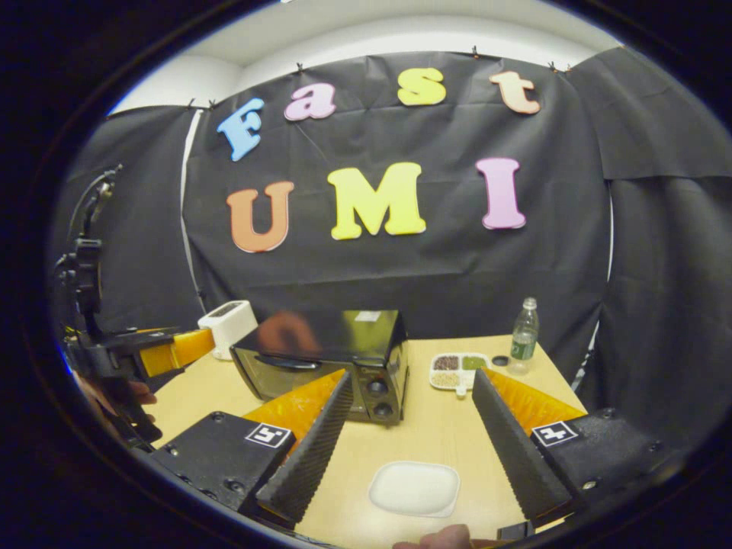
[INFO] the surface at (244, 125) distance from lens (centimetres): 78.7
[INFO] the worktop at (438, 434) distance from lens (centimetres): 36.4
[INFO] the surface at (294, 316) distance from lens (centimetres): 60.7
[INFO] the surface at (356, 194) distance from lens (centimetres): 87.1
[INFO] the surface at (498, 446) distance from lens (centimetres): 7.1
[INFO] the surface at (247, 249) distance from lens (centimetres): 92.5
